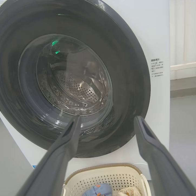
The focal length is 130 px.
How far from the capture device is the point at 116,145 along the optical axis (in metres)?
0.40

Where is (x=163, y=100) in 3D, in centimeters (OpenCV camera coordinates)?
(18.4, 0.6, 36.6)

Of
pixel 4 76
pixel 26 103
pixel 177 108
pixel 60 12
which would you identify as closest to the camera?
pixel 60 12

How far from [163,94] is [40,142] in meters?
0.43

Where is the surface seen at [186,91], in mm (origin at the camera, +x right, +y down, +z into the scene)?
(746, -60, 1098)

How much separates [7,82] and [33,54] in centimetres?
11.7

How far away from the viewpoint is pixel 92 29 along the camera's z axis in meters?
0.29

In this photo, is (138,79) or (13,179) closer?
(138,79)

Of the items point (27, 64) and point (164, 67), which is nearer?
point (164, 67)

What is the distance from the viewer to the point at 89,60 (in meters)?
0.38

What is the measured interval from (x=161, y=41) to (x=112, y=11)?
0.14m

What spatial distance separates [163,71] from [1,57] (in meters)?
0.43

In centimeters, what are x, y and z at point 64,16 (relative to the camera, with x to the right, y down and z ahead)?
(-7.1, -17.2, 29.7)

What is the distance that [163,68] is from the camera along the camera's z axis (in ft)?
1.10

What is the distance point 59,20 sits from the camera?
30.6 centimetres

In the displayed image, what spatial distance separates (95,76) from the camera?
15.95 inches

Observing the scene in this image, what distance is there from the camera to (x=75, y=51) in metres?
0.39

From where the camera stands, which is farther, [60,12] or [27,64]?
[27,64]

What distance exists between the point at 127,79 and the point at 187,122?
728mm

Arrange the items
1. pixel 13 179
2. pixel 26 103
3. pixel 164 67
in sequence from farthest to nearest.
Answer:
pixel 13 179
pixel 26 103
pixel 164 67

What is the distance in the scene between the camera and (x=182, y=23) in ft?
3.48

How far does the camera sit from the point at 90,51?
1.182 ft

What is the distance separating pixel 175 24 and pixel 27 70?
1.17 m
